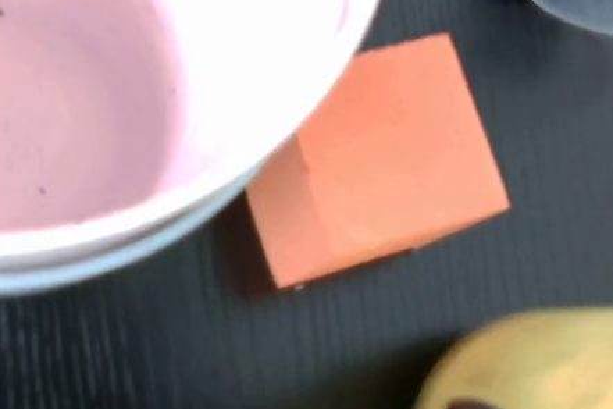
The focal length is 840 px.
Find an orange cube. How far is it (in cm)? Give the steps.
Position in the image: (378, 162)
Edge pixels: (247, 201), (480, 118)
Apparent size = √((480 − 247)² + (201 − 118)²) = 247 px
Real size ≈ 4.6 cm
Distance from the camera = focal length × real size ÷ apparent size = 840 × 4.6 ÷ 247 = 15.6 cm
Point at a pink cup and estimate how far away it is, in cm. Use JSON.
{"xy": [17, 93], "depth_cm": 15.4}
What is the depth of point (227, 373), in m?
0.168
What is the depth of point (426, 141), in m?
0.147
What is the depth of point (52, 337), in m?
0.161
